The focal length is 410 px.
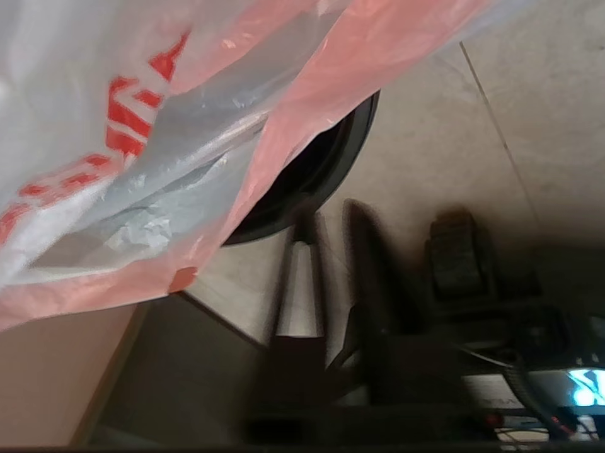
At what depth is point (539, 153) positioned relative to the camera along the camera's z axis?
48.5 cm

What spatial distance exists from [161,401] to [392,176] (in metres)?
0.595

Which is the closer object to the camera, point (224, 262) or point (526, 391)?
point (526, 391)

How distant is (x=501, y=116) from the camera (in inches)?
17.96

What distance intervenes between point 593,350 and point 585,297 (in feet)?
0.200

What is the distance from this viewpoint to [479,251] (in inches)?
19.96

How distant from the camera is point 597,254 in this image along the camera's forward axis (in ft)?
1.812

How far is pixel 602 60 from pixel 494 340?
0.294 m

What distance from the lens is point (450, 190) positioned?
0.549 metres

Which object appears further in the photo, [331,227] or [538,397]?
[331,227]

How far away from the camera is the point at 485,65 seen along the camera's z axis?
16.39 inches

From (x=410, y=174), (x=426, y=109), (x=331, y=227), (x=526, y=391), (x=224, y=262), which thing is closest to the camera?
(x=526, y=391)

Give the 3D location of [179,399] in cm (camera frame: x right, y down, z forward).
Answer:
(-24.4, 34.2, 80.1)

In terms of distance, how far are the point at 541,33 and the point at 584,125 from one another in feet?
0.419

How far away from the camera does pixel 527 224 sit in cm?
56.9

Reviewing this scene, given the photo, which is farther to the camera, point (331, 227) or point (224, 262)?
point (224, 262)

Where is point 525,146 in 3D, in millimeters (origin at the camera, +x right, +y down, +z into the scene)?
(264, -95, 480)

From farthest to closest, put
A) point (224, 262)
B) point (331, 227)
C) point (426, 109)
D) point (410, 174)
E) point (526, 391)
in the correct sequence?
point (224, 262), point (331, 227), point (410, 174), point (426, 109), point (526, 391)

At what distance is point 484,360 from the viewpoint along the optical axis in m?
0.403

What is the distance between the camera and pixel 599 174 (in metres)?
0.491

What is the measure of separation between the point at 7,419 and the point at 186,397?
13.13 inches

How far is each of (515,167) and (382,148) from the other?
0.165m

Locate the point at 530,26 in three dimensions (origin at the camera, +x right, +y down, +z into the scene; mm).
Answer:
(215, -189, 382)
